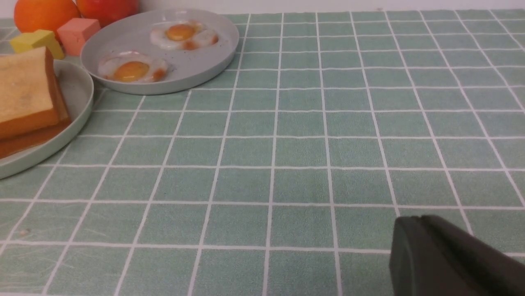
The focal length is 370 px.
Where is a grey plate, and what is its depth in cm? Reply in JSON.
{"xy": [197, 65], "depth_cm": 45.2}
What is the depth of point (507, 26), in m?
0.49
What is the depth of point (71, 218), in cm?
29.6
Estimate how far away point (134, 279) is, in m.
0.26
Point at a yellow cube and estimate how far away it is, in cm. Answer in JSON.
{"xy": [28, 41], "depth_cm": 44.4}
